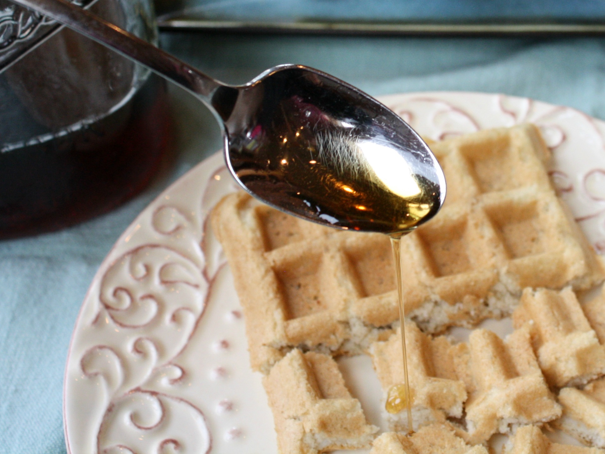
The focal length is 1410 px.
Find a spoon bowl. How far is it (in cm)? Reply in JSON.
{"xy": [330, 154], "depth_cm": 37.2}
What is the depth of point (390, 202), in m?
0.365
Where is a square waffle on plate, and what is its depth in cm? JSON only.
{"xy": [435, 258], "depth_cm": 39.6}
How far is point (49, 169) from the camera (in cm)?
38.9
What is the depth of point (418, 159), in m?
0.369
